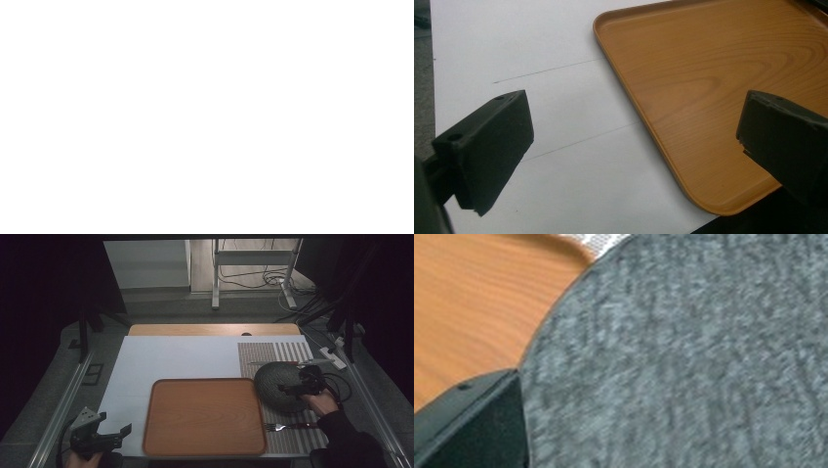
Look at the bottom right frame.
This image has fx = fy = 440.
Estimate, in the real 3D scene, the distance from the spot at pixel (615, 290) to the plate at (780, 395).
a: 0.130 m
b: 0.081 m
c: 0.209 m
b: 0.081 m
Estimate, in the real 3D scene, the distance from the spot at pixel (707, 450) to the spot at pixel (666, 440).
0.016 m
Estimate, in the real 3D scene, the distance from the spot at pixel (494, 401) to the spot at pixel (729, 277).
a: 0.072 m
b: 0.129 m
b: 0.129 m
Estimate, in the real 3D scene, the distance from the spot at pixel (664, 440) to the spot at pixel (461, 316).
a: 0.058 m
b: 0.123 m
b: 0.123 m
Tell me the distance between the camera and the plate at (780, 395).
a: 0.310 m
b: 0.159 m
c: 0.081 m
b: 0.159 m
